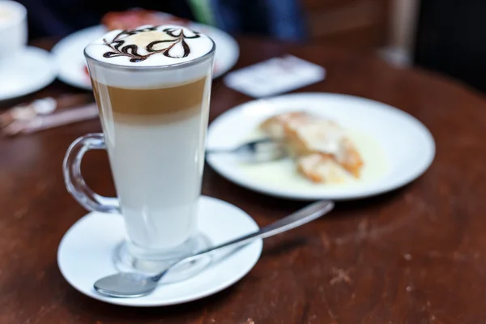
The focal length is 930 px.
Input: Order the tall latte glass @ x=149, y=138 and the white plate @ x=349, y=114 by distance to the camera: which is closest? Answer in a sentence.
Output: The tall latte glass is closer.
Input: quick q: the pastry on plate @ x=315, y=145 farther from cam than the paper napkin on table? Yes or no?
Output: no
Input: Give me the range from the camera to the white saucer under glass @ x=109, y=235. Tell me briefly.
Output: Looks like 0.636 m.
Input: Checking: how far is the paper napkin on table @ x=274, y=76 from the white saucer under glass @ x=109, y=235? Tell me briefly.
Output: Estimated: 0.364 m.
